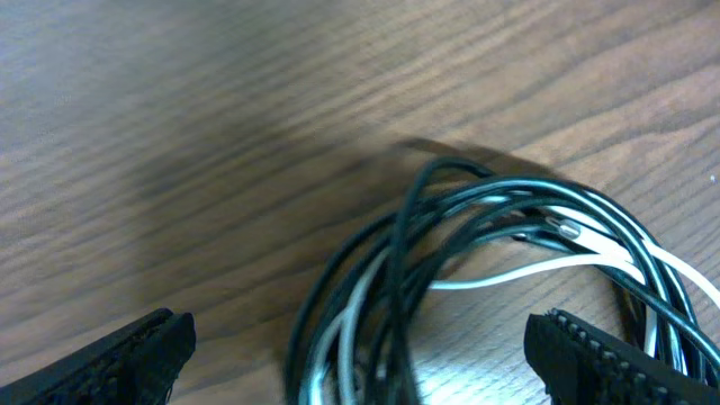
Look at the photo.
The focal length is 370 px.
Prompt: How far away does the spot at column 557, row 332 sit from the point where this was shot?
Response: 8.2 cm from the camera.

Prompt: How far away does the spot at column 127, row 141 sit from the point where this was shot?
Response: 14.6 cm from the camera.

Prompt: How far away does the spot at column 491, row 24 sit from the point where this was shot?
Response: 16.2 cm from the camera.

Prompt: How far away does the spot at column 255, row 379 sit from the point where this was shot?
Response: 13.2 cm from the camera.

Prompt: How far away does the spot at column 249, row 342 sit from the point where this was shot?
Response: 13.4 cm from the camera.

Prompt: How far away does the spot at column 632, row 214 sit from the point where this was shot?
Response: 14.9 cm from the camera.

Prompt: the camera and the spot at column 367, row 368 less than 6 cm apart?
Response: Nope.

